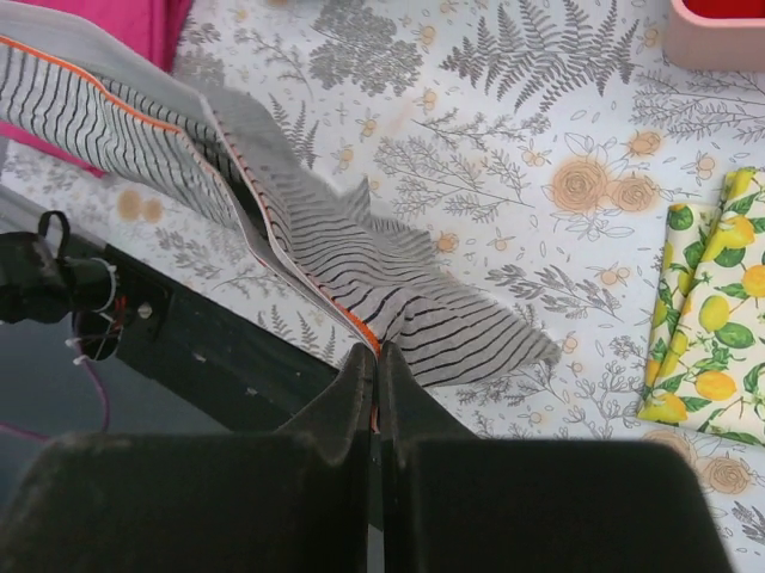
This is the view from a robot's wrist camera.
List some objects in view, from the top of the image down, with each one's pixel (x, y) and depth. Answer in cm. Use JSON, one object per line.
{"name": "pink plastic container", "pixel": [693, 41], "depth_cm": 29.9}
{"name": "yellow lemon print cloth", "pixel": [705, 373], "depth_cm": 33.1}

